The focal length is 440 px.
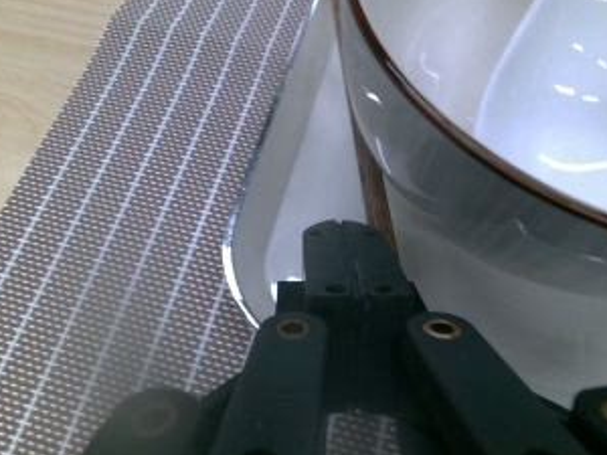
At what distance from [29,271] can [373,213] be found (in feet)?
0.337

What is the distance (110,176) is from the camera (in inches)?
5.61

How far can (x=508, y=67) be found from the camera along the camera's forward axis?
0.367 ft

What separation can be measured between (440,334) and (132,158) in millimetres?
116

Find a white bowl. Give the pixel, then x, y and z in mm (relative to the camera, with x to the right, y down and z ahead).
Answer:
(440,160), at (22, -11, 72)

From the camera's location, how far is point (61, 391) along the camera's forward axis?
116 millimetres

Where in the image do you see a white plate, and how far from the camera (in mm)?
[282,205], 134 mm

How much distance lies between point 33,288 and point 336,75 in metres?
0.119

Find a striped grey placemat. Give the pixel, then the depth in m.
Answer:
[75, 292], 0.127 m

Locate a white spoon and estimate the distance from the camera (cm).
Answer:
[569,100], 11.0 cm

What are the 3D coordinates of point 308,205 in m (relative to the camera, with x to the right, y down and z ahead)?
(0.002, -0.007, 0.135)

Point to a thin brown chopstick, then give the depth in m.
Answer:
(371, 187), 0.124 m

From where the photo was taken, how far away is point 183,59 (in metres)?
0.162

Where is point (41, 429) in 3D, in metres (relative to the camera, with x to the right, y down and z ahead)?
(-0.068, 0.053, 0.113)

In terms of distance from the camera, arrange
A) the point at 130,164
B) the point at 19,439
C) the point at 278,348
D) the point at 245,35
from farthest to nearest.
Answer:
1. the point at 245,35
2. the point at 130,164
3. the point at 19,439
4. the point at 278,348

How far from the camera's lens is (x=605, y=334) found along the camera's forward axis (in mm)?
118

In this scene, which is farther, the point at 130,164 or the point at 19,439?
the point at 130,164

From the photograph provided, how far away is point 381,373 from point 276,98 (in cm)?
10.5

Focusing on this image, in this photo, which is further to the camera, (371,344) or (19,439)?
(19,439)

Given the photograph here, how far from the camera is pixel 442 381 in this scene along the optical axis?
0.059 metres

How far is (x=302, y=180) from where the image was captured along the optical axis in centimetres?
13.8

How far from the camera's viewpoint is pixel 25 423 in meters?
0.113
